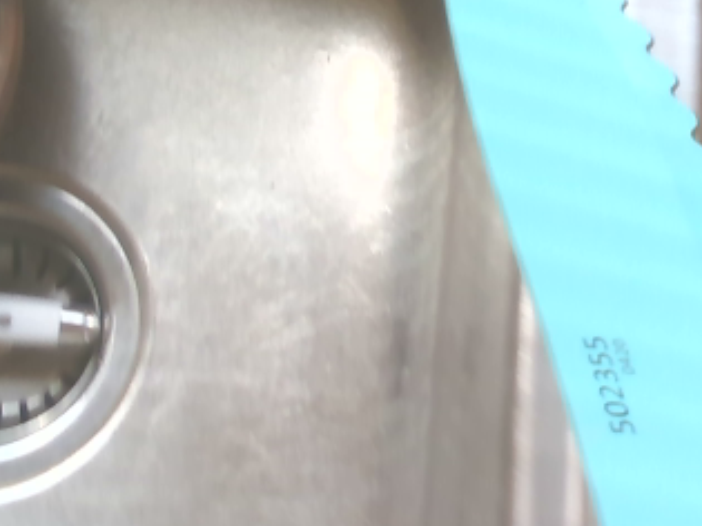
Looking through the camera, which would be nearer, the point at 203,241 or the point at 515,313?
the point at 515,313

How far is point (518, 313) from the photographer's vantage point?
30.2 centimetres

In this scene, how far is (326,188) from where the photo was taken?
1.613ft

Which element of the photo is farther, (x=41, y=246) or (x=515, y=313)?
(x=41, y=246)

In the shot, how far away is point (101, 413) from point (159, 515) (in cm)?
4.1

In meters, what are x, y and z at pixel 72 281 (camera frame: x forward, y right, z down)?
(0.496, -0.099, 0.006)

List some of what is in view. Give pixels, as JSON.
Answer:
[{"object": "all-turquoise serrated knife", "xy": [625, 230]}]

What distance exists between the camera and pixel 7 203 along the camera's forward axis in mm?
497

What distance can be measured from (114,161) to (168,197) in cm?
2.3

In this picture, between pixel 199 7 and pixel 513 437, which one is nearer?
pixel 513 437

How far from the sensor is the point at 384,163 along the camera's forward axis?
0.491 m

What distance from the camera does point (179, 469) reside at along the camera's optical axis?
19.01 inches

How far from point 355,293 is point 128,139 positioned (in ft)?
0.328

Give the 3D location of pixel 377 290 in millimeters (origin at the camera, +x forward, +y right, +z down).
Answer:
(486, 10, 10)

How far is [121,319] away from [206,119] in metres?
0.078

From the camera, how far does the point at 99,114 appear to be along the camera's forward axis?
498mm

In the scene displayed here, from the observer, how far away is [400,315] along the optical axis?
0.484 metres

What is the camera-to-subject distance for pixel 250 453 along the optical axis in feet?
1.583
